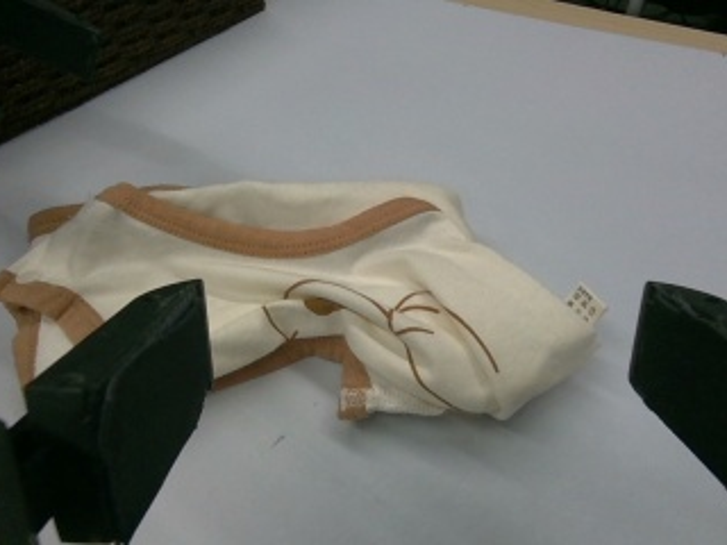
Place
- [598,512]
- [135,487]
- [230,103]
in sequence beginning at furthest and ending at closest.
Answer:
[230,103]
[598,512]
[135,487]

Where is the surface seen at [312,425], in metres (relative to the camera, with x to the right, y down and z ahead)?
(-0.019, 0.057, 0.183)

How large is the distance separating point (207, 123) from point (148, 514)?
9.29 inches

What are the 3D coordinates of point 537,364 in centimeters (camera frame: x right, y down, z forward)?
(5.7, 3.0, 16.0)

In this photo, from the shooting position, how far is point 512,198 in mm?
257

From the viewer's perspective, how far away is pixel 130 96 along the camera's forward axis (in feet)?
1.141

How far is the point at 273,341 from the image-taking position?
185mm

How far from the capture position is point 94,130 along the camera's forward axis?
1.057 ft

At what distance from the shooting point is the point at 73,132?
0.322 m

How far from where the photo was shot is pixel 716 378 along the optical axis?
0.244 ft

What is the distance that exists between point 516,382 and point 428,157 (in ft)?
0.526

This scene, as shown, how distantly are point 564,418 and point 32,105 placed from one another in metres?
0.359

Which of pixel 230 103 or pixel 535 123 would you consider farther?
pixel 230 103

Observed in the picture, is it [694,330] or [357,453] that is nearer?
[694,330]

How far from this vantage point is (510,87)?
0.326 metres

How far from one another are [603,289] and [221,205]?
0.170 meters

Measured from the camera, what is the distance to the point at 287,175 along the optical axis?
0.918 ft
